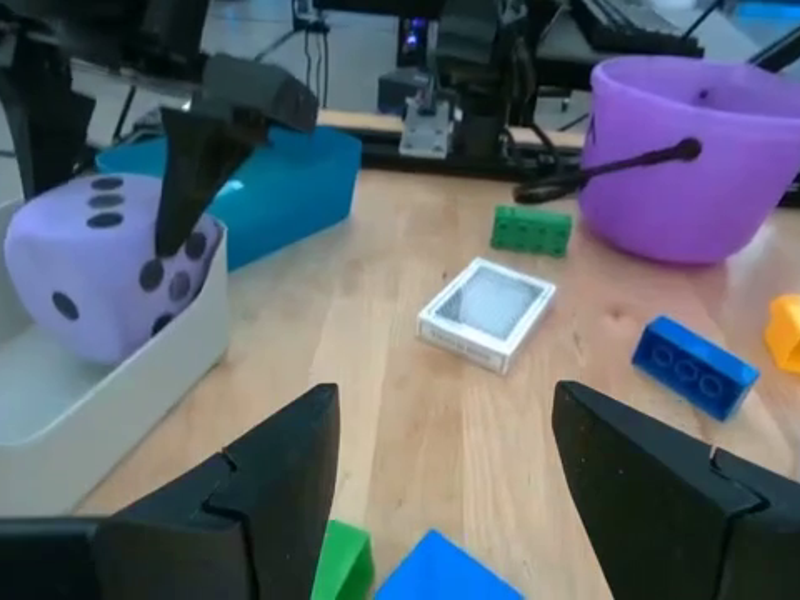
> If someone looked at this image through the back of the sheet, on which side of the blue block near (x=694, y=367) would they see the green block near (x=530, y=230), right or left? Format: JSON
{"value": "right"}
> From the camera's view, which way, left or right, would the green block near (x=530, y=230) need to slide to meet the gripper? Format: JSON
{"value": "left"}
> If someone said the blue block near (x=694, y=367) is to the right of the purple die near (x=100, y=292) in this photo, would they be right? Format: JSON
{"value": "yes"}
